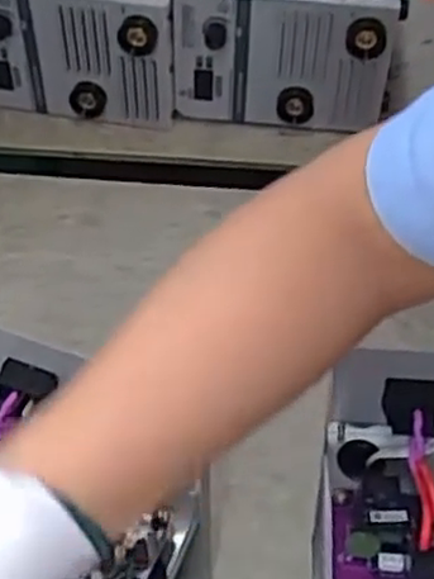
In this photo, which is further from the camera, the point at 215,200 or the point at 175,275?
the point at 215,200

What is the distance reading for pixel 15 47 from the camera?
85.9 centimetres

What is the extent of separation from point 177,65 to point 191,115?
0.074m

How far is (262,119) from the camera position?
2.959 feet

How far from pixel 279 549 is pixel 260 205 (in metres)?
0.339

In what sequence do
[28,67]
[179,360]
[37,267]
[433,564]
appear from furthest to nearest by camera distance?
1. [28,67]
2. [37,267]
3. [433,564]
4. [179,360]

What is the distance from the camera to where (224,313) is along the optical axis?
32.8 cm

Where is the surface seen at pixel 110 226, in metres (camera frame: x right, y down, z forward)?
(-0.102, -0.061, 0.802)

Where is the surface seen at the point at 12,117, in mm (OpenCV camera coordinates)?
(-225, -189, 914)

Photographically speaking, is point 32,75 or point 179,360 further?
point 32,75

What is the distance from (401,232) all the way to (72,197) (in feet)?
1.782

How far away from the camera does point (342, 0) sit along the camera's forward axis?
81.0 centimetres

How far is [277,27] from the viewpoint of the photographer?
32.25 inches

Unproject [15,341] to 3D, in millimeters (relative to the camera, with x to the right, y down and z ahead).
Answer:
(-107, 27, 451)

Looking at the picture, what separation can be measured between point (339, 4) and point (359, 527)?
53.9 cm

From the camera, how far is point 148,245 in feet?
2.583

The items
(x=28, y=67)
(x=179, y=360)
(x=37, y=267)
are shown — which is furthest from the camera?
(x=28, y=67)

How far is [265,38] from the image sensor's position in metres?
0.829

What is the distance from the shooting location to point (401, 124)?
34.3 centimetres

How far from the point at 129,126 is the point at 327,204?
23.41 inches

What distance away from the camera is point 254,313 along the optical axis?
330 millimetres

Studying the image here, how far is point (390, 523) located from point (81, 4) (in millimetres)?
590

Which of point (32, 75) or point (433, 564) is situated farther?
point (32, 75)
